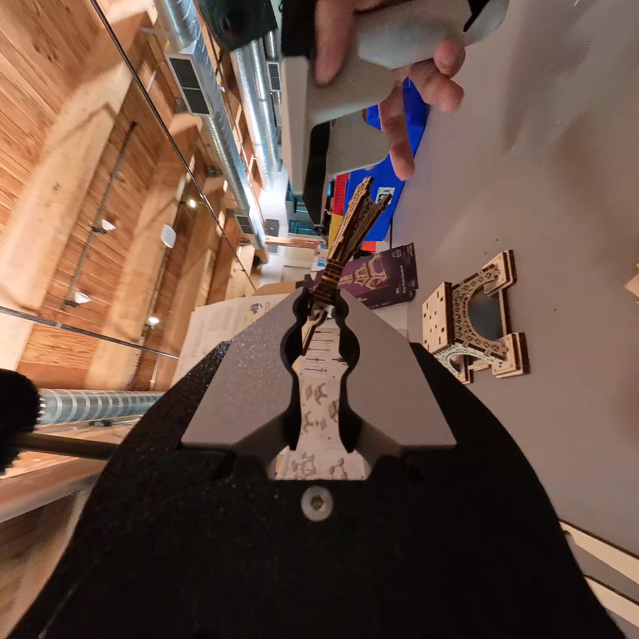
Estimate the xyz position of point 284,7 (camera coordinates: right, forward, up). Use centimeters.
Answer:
(-1.7, 13.5, 15.7)

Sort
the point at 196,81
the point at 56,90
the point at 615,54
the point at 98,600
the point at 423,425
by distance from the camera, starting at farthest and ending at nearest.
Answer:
the point at 196,81, the point at 56,90, the point at 615,54, the point at 423,425, the point at 98,600

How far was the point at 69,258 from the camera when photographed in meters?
2.73

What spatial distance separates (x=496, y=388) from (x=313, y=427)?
27.2 centimetres

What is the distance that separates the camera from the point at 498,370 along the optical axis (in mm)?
173

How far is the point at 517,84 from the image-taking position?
195 millimetres

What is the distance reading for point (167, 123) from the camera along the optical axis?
4.00 metres

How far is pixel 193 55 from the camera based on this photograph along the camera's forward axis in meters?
2.96

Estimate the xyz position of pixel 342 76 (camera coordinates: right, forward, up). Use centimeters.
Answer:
(1.2, 14.5, 13.2)

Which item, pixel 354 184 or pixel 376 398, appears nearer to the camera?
pixel 376 398

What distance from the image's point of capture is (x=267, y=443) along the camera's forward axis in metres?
0.07

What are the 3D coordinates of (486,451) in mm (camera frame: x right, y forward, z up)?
(39, 63, -31)

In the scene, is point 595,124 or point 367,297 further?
point 367,297

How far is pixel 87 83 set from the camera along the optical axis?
2.57 meters

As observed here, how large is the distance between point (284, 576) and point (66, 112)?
12.758 feet

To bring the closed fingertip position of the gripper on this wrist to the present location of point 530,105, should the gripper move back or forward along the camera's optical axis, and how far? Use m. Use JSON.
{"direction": "forward", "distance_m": 0.025}

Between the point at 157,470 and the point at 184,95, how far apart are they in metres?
4.67

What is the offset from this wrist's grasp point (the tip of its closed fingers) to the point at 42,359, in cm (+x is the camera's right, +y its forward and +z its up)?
(-265.8, 241.9, -39.9)

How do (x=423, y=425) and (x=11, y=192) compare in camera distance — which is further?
(x=11, y=192)

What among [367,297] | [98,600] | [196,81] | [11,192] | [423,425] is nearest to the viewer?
[98,600]

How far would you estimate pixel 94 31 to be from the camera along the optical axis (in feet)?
8.84

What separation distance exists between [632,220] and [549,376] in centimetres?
7.8

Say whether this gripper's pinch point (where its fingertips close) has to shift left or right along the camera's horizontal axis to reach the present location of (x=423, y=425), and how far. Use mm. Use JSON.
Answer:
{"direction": "right", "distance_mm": 27}

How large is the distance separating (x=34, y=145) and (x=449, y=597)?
3.68 metres

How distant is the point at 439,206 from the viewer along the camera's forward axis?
0.32m

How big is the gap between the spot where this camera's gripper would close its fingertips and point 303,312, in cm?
2.7

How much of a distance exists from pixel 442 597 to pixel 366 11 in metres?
0.23
